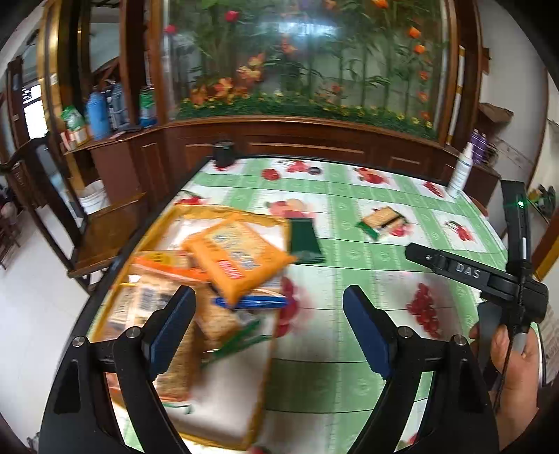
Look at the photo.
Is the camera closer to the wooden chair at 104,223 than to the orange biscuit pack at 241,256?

No

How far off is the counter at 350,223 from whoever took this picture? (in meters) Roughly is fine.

0.36

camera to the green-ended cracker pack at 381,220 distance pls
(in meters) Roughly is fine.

0.34

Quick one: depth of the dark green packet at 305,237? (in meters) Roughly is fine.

0.33

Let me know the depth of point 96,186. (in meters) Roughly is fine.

1.35

